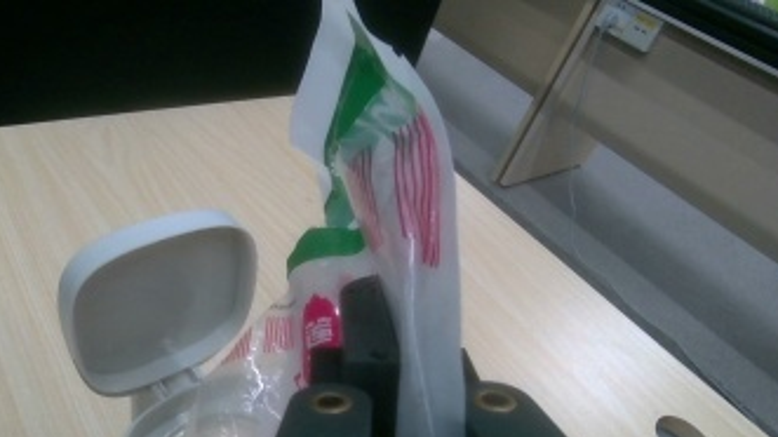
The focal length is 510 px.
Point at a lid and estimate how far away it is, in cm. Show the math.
Location: (156, 292)
Endpoints: (63, 337), (254, 257)
Size in the image = sqrt((254 - 63)^2 + (337 - 257)^2) = 207 px
Physical size: about 7.4 cm
Depth = focal length * physical size / size in the image = 510 * 7.4 / 207 = 18.2 cm
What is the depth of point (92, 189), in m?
0.43
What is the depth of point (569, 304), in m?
0.49
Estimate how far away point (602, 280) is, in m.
1.60
